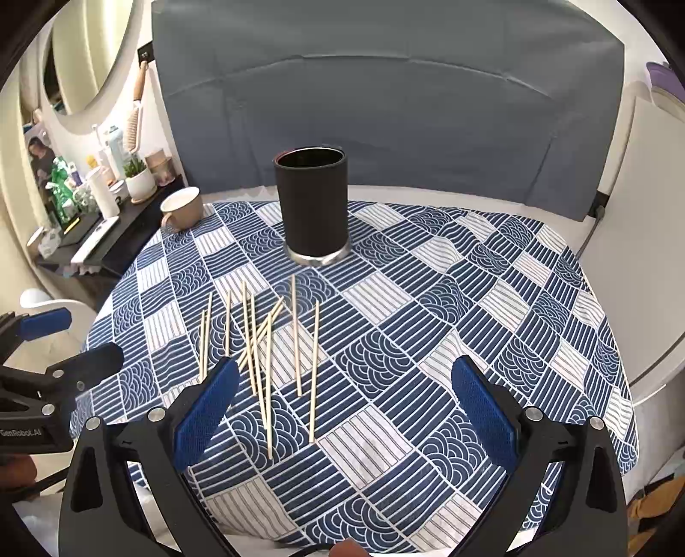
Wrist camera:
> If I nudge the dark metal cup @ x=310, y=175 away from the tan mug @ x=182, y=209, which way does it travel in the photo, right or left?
right
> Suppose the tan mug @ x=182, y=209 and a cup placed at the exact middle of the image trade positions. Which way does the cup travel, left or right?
left
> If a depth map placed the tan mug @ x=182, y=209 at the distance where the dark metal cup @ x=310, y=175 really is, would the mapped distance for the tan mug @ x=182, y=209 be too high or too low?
too low
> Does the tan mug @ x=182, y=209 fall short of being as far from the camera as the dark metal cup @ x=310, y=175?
no
